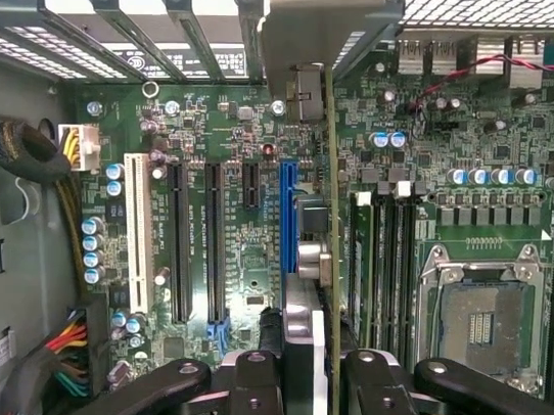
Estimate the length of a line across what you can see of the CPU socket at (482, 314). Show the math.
Actual size ≈ 7.9 cm
Edges: (417, 309), (543, 319)
Apparent size = √((543 - 417)² + (319 - 309)²) = 126 px
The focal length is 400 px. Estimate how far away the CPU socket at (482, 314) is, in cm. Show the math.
Distance from the camera = focal length × actual size / apparent size = 400 × 7.9 / 126 = 25.1 cm
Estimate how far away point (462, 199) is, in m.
0.23
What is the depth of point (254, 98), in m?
0.22
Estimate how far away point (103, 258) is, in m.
0.23
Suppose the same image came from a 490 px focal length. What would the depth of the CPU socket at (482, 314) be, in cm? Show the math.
Distance from the camera = focal length × actual size / apparent size = 490 × 7.9 / 126 = 30.7 cm
